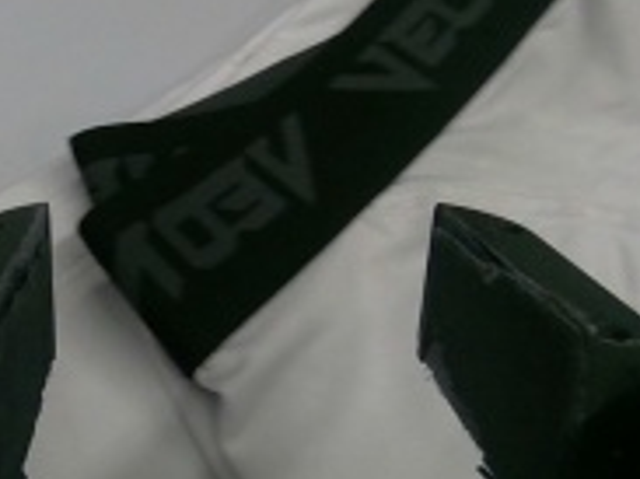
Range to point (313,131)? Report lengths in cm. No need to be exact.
about 18 cm

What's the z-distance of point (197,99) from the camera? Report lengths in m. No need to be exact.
about 0.19 m

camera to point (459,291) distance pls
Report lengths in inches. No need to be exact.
about 4 in

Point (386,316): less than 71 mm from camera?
no

